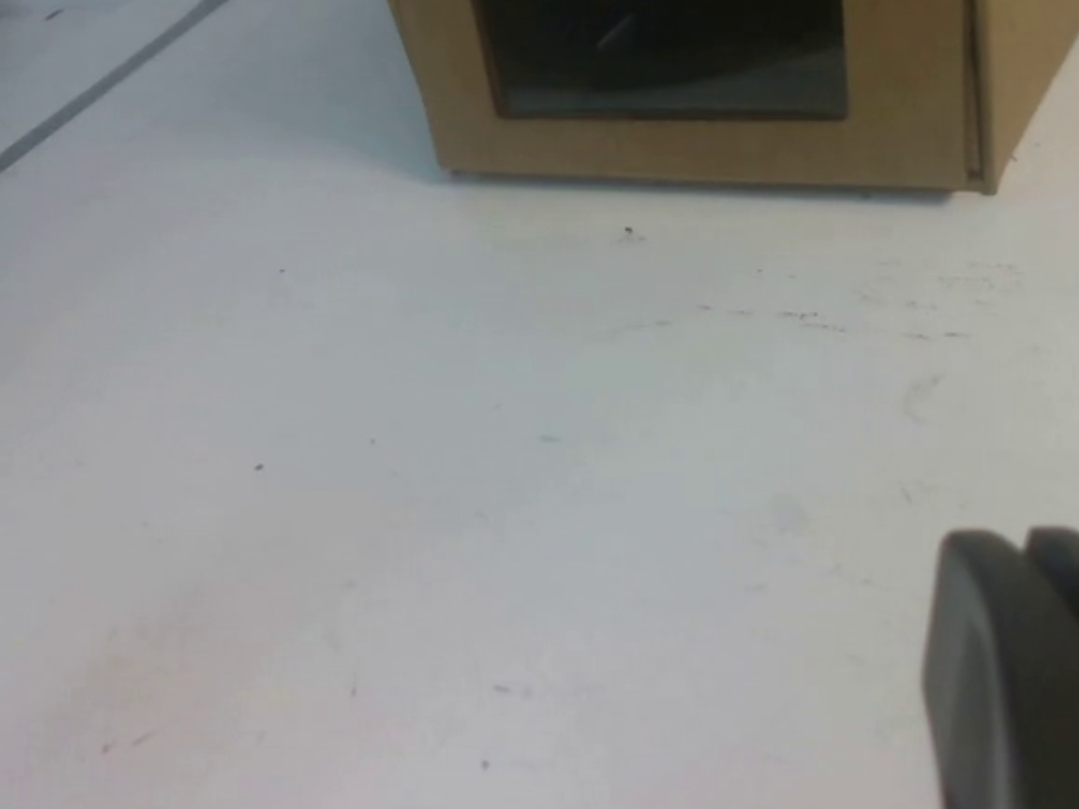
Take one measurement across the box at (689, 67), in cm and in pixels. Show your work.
Actual size ≈ 27.8 cm
Opposite edges: (413, 67), (1059, 67)
Size in pixels = 1059 - 413 = 646 px
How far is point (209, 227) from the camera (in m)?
0.601
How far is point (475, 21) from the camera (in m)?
0.474
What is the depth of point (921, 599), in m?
0.296
